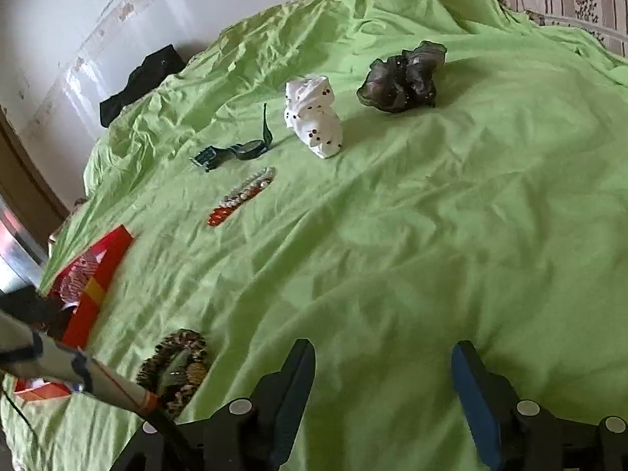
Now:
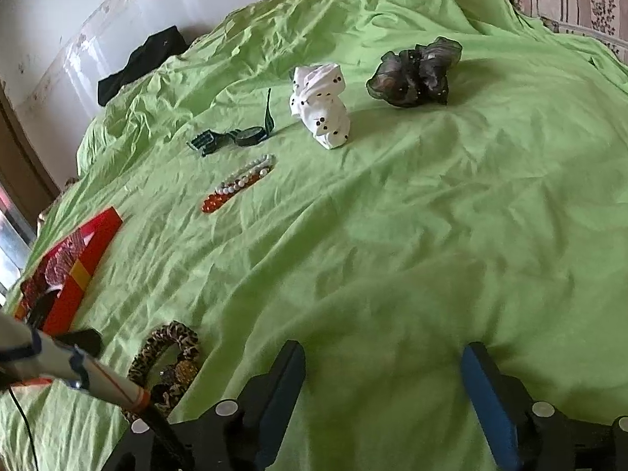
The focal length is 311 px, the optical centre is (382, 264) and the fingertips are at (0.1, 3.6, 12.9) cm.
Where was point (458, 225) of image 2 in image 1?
[443, 223]
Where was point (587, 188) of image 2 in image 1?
[569, 179]
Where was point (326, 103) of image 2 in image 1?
[317, 115]
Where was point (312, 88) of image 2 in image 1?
[303, 102]
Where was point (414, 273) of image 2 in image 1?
[401, 270]
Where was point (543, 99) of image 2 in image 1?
[527, 94]
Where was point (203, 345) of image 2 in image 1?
[211, 347]
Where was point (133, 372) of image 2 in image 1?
[140, 376]
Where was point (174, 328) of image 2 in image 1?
[182, 335]
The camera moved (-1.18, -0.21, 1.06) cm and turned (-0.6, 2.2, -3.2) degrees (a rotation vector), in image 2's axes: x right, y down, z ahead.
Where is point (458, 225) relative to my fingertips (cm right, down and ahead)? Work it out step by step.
In image 1: (443, 223)
Lens distortion: small
With the camera's turn undone = (443, 223) rotated by (0.6, -2.2, 3.2) degrees = (433, 223)
Disparity in x = 433 - 458 = -25 px
Pixels from centre = 433 - 382 = 51 px
Depth = (focal length × move right - pixels from centre × move ahead) / disparity = (311 × (-1.18) - 51 × 1.06) / (-25) = (-366.98 - 54.06) / (-25) = -421.04 / (-25) = 16.8 cm
Right of the camera = (x - centre x) × depth / focal length = (458 - 382) × 16.8 / 311 = 4.1 cm
Down from the camera = (y - centre y) × depth / focal length = (225 - 264) × 16.8 / 311 = -2.1 cm
Offset = (right, down, depth) - fingertips = (4.1, -2.1, 16.8) - (0.1, 3.6, 12.9) = (4.0, -5.7, 3.9) cm
Between the fingers? no
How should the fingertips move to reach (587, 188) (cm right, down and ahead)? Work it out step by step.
In image 1: (569, 179)
Lens distortion: too large to triangulate
Depth by eye ≈ 15.0 cm
Right of the camera ≈ 12.0 cm
Down from the camera ≈ -4.5 cm
Offset = (right, down, depth) - fingertips = (12.0, -4.5, 15.0) - (0.1, 3.6, 12.9) = (11.9, -8.1, 2.1) cm
Between the fingers? no
